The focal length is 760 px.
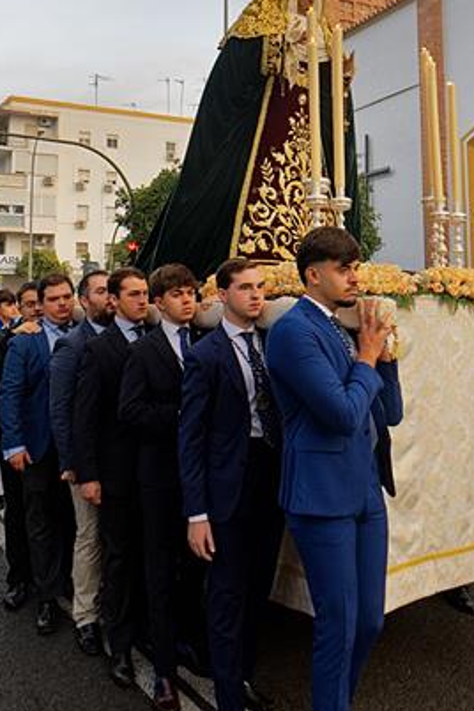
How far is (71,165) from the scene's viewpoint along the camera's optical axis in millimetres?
49638

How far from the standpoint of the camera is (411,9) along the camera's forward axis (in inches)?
754

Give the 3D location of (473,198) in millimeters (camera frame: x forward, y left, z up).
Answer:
(17992, -5754, 3813)

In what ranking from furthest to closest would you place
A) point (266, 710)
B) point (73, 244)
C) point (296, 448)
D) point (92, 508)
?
point (73, 244) → point (92, 508) → point (266, 710) → point (296, 448)

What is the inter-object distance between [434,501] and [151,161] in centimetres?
5182

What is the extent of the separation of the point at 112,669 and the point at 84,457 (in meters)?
0.95

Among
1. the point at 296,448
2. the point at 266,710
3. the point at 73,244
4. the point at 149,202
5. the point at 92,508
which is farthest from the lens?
the point at 73,244

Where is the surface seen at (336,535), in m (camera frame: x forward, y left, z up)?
(2.65, -0.33, -0.57)

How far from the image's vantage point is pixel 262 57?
4439mm

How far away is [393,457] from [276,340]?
109 centimetres

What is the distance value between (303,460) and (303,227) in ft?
6.94

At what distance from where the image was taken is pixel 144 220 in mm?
30038

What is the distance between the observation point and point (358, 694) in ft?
11.7

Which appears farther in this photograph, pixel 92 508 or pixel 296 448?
pixel 92 508

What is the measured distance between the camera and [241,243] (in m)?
4.31

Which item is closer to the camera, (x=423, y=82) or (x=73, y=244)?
(x=423, y=82)

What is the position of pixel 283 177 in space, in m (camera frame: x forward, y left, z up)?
(4.46, -0.28, 1.07)

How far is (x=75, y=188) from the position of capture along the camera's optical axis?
164 feet

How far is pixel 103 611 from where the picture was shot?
412 centimetres

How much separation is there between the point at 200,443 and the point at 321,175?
4.55 feet

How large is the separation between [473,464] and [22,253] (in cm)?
4959

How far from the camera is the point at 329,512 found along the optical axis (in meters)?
2.62

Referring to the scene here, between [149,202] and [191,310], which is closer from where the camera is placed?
[191,310]
